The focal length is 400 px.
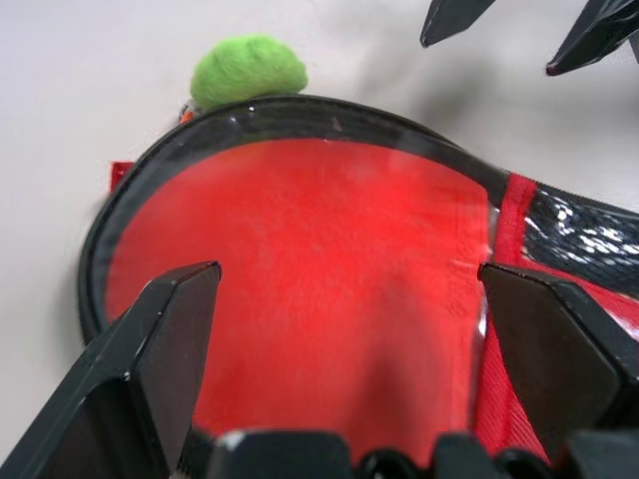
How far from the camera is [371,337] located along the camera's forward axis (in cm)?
13.3

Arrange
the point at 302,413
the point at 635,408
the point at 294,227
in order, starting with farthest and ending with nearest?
the point at 294,227, the point at 302,413, the point at 635,408

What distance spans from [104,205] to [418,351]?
12.7 cm

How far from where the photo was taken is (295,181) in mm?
175

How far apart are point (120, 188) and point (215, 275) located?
8.2 centimetres

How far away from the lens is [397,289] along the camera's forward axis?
144mm

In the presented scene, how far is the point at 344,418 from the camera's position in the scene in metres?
0.12

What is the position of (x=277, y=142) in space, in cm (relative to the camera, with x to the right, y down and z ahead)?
(-2.0, -4.7, 18.6)

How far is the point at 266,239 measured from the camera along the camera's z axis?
156 mm

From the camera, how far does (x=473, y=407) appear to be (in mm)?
121

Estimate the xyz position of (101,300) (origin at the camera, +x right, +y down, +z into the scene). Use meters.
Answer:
(-0.074, 0.020, 0.133)

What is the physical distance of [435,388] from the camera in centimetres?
12.5

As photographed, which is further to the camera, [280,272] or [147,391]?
[280,272]

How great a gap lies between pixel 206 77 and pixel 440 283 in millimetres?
151

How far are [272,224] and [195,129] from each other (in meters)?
0.06

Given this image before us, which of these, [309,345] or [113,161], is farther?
[113,161]

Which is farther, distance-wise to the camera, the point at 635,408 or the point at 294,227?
the point at 294,227

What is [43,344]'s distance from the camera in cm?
13.8

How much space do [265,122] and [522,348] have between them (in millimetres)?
150

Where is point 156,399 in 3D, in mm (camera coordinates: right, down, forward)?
(-26, 26, 63)

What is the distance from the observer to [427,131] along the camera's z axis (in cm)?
18.9

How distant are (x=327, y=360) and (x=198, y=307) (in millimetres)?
58

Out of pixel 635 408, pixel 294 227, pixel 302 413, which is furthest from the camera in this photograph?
pixel 294 227
